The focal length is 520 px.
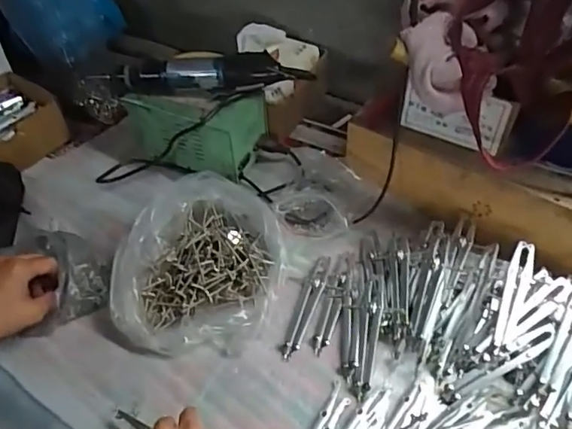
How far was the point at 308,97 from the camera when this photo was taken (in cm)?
79.4

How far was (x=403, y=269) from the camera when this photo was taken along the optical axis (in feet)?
1.79

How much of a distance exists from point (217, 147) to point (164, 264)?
15.8 cm

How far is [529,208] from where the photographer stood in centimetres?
52.6

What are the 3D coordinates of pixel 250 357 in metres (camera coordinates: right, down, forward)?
(-0.035, 0.141, 0.510)

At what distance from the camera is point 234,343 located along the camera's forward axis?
0.51 meters

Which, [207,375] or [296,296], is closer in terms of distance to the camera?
[207,375]

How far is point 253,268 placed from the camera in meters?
0.56

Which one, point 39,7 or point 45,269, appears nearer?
point 45,269

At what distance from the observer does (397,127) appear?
58.3 centimetres

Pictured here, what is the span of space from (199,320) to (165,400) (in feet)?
0.26

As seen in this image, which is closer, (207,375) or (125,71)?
(207,375)

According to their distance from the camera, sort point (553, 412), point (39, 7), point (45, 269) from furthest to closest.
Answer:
point (39, 7) → point (45, 269) → point (553, 412)

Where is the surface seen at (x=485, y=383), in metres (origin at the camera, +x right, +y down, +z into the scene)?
(0.186, 0.157, 0.481)

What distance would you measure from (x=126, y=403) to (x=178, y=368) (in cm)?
5.6

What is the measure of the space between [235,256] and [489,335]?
26.5cm

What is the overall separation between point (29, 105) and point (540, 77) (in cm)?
64.1

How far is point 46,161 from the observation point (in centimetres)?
70.2

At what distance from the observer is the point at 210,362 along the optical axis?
50.9 centimetres

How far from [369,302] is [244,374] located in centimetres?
14.3

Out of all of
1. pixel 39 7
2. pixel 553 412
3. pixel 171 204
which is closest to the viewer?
pixel 553 412

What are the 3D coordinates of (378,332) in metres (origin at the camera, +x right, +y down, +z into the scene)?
(0.092, 0.117, 0.514)

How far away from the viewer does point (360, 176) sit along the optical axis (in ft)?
2.03
